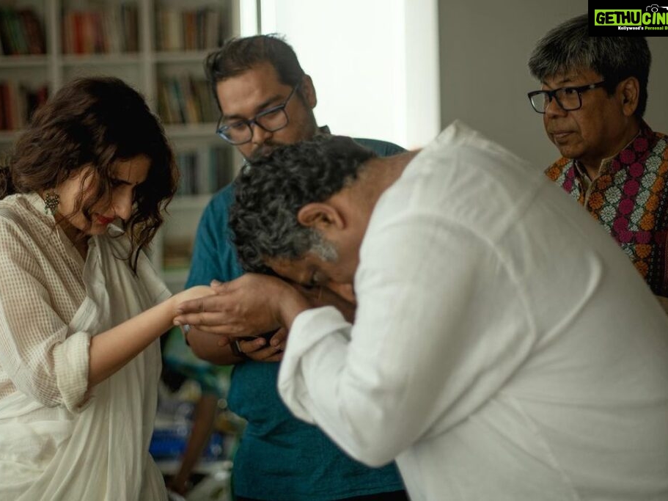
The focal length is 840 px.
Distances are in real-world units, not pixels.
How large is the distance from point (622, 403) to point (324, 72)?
2.91m

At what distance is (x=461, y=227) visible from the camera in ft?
3.29

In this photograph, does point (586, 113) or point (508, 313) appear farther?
point (586, 113)

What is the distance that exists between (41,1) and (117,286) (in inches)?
141

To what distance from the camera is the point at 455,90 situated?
127 inches

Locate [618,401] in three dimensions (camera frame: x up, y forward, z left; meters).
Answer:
(-0.19, 1.07, -0.36)

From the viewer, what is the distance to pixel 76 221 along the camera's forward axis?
61.9 inches

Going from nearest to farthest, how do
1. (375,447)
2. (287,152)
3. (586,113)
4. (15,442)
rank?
(375,447), (287,152), (15,442), (586,113)

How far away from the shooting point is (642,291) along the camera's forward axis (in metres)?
1.15

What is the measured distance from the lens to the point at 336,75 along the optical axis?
3791mm

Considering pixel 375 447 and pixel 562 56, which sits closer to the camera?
pixel 375 447

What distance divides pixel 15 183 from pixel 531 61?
125 cm

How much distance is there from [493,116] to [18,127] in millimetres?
2811

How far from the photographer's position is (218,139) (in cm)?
483

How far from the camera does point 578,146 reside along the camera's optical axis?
2.04 m

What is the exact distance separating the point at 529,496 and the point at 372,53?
2.95 m

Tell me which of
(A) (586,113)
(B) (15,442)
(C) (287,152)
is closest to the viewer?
(C) (287,152)

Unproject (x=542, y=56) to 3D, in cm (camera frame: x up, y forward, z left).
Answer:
(48, 208, -51)

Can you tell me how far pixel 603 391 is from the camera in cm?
107

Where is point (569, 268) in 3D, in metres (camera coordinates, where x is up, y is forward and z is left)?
(-0.02, 1.06, -0.29)

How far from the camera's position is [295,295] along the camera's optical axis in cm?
128

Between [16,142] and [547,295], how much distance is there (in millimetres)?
1084

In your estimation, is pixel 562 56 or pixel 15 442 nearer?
pixel 15 442
